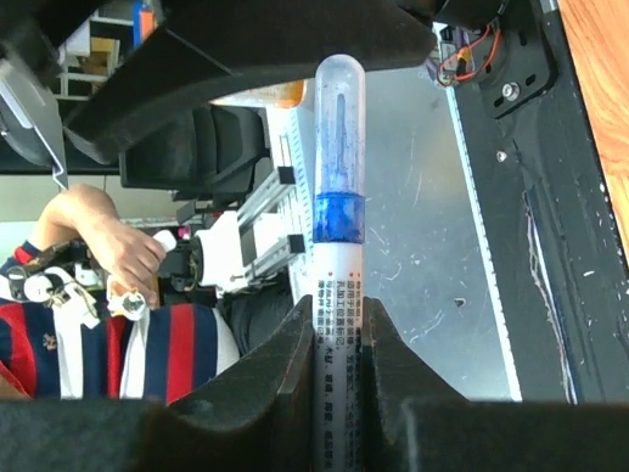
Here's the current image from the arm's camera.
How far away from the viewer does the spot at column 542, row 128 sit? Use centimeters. The camera is 37.7 centimeters from the spot at column 542, row 128.
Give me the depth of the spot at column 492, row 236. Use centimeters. The camera is 42.8 centimeters from the spot at column 492, row 236.
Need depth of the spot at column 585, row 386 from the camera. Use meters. Roughly 0.351 meters.
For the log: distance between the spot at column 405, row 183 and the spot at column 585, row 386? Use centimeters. About 26.9 centimeters apart.
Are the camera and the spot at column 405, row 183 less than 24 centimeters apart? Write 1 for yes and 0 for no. 0
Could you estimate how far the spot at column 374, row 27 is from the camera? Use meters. I'd say 0.179 meters.
